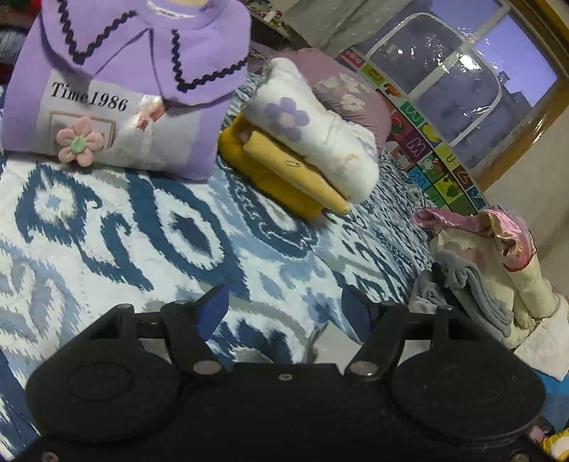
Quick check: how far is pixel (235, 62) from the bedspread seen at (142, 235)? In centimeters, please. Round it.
Straight line: 19 cm.
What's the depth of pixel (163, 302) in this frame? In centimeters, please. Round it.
It's roughly 17 cm from the lens.
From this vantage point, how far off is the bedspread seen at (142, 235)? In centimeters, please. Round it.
The camera is 19 cm from the bedspread seen at (142, 235).
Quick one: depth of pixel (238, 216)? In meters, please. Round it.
Roughly 0.29 m from the viewpoint.
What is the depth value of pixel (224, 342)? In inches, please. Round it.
It's about 7 in away.
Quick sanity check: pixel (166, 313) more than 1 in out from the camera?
Yes.
